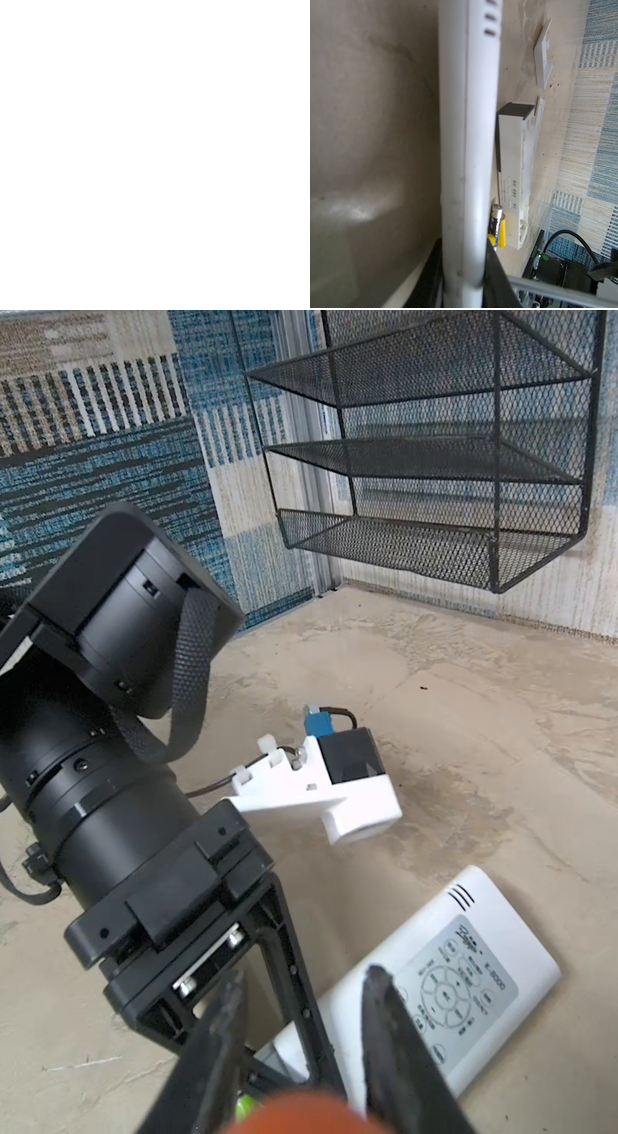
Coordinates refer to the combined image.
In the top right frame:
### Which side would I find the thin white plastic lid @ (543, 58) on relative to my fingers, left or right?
right

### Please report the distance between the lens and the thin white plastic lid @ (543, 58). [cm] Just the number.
18.3

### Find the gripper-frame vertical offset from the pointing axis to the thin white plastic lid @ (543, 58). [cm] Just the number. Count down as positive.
-8.6

